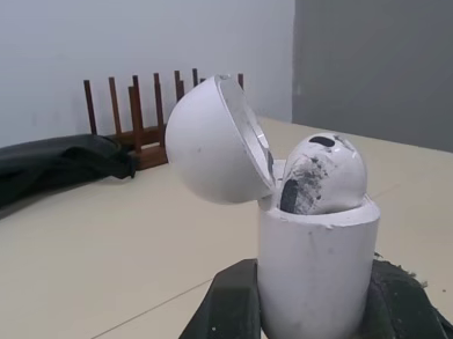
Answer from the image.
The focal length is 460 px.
Input: how wide is the lid at (213, 140), more than 3.7 centimeters?
Output: No.
Input: Range to the case at (315, 273)? Report lengths in centimetres.
Output: 7.3 centimeters.
